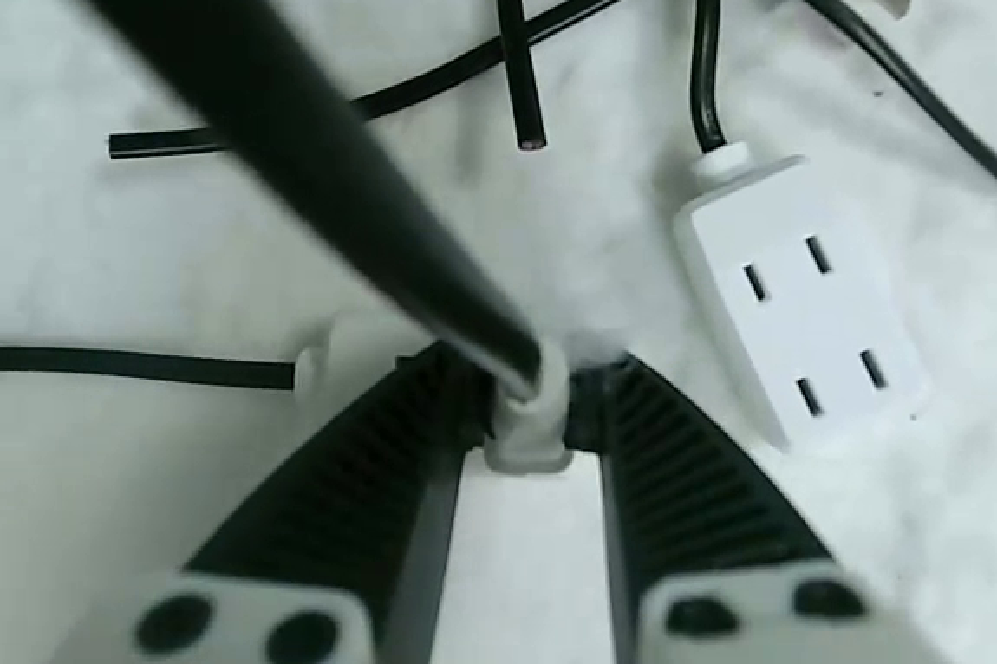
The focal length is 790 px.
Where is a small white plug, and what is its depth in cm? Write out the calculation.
Location: (526, 429)
Edge pixels: (493, 406), (567, 406)
Size in pixels = 567 - 493 = 74 px
Physical size ≈ 1.1 cm
Distance from the camera = focal length * physical size / size in pixels = 790 * 1.1 / 74 = 11.7 cm
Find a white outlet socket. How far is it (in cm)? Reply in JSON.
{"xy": [800, 300], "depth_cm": 13.8}
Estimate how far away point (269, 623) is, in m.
0.07
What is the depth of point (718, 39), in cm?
15.2
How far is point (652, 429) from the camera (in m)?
0.11
